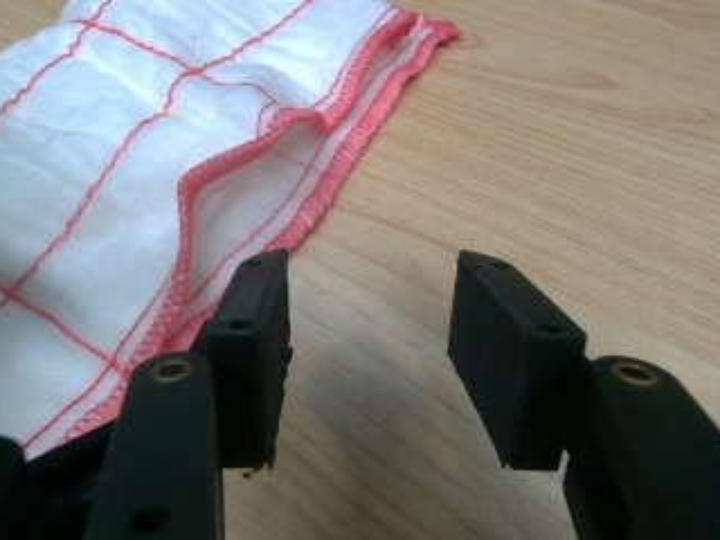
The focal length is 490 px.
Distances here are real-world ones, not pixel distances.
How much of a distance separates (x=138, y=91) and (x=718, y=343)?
0.182 meters

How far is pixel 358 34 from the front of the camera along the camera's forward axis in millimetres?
176

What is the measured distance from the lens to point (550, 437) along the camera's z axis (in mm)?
72

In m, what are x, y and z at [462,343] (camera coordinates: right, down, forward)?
(0.019, 0.014, 0.093)

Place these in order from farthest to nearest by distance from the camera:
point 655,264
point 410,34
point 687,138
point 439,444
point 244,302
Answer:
1. point 410,34
2. point 687,138
3. point 655,264
4. point 439,444
5. point 244,302

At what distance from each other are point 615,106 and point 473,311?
131 millimetres

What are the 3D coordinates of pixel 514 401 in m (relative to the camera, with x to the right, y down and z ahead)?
(0.022, 0.019, 0.073)

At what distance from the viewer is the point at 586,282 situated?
140mm

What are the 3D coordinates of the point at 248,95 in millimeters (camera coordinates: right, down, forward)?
(-36, -57, 156)

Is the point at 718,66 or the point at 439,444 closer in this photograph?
the point at 439,444

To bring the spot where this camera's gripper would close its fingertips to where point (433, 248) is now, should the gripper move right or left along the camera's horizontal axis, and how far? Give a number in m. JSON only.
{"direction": "right", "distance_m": 0.021}

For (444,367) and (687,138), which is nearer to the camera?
(444,367)

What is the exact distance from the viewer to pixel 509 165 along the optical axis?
16.1 centimetres

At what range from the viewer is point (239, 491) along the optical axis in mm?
108

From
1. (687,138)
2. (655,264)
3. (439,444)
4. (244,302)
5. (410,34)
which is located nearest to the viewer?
(244,302)

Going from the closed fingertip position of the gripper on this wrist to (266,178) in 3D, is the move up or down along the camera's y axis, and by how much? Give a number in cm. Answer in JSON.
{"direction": "up", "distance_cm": 3.5}

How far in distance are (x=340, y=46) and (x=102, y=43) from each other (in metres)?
0.082

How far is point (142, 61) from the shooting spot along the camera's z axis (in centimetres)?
15.6

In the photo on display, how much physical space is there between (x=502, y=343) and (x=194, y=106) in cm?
12.4

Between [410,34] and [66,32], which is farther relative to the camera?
[410,34]

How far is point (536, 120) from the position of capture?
17.3 centimetres

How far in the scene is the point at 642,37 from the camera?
0.653ft

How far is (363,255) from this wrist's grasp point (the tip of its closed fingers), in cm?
3.1

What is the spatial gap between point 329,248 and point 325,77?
68mm

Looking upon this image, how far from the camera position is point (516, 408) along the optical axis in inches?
2.84

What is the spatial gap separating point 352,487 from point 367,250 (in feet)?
0.208

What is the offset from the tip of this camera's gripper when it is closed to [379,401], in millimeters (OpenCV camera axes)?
(4, 26, 7)
